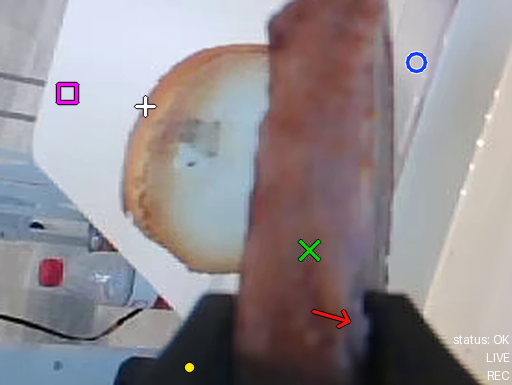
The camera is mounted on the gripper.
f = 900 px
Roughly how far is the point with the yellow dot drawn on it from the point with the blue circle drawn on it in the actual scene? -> Roughly 284 millimeters in a straight line.
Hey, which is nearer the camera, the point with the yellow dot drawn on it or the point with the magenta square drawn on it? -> Going with the point with the yellow dot drawn on it.
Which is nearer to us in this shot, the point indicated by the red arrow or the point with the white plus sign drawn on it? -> The point indicated by the red arrow is nearer the lens.
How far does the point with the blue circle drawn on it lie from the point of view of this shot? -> Close to 362 millimeters.
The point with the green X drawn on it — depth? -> 99 millimeters or so.
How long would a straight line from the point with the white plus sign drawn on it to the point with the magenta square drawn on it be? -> Estimated: 378 millimeters.
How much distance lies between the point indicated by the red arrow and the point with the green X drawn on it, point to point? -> I'd say 9 millimeters.
